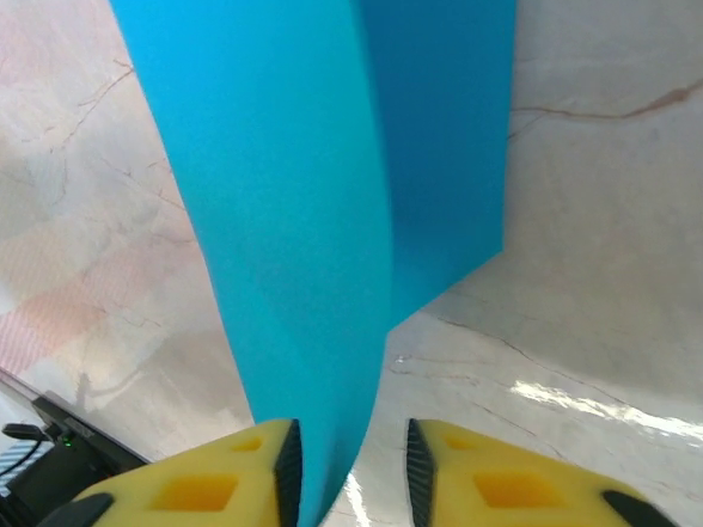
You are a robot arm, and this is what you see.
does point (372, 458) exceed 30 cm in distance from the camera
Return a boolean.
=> false
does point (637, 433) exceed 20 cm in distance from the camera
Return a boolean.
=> false
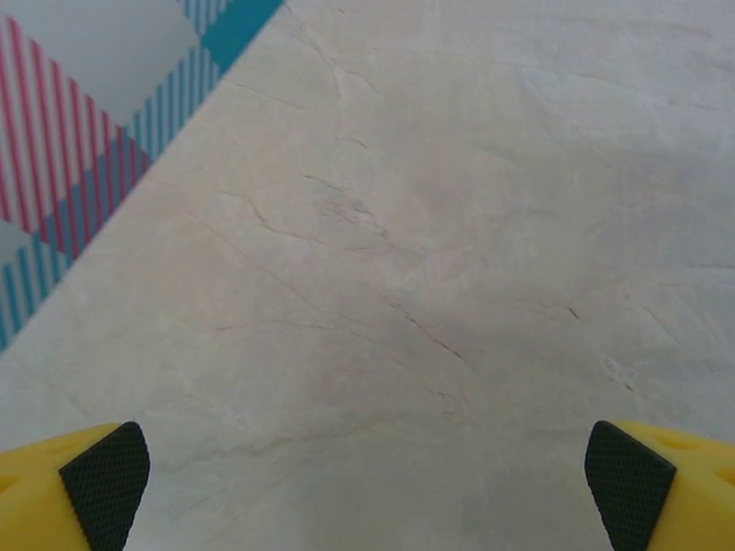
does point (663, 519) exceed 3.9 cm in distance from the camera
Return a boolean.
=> true
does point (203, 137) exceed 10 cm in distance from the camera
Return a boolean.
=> true
